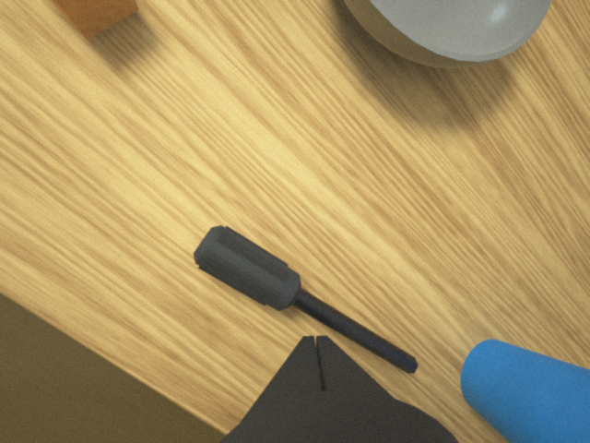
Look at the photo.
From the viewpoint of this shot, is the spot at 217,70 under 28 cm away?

Yep

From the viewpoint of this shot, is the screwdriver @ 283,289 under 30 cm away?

Yep

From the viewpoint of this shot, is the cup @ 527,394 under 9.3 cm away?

Nope

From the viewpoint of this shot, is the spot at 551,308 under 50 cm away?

Yep

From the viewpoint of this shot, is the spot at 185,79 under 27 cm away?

Yep

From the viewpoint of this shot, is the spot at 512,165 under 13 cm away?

Nope

